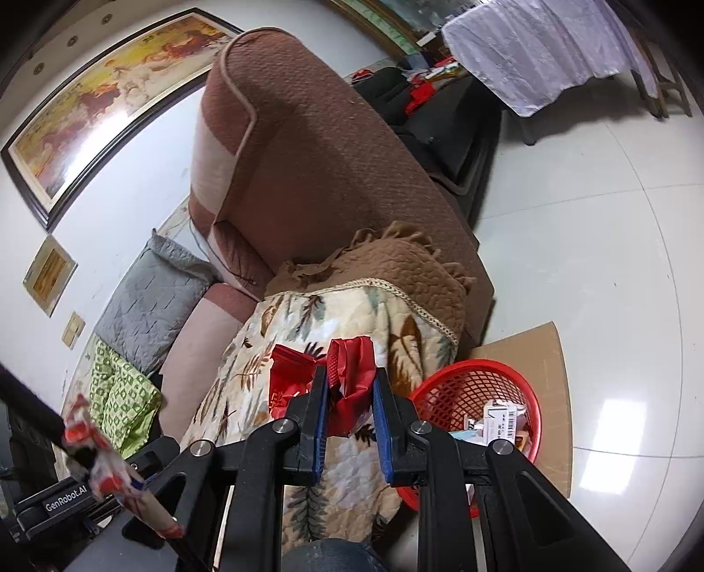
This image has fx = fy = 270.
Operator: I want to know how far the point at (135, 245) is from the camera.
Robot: 98 cm
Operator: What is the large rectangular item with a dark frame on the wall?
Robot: A framed picture
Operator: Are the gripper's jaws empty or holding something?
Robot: The gripper's jaws are holding something.
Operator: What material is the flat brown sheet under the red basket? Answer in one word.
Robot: Cardboard
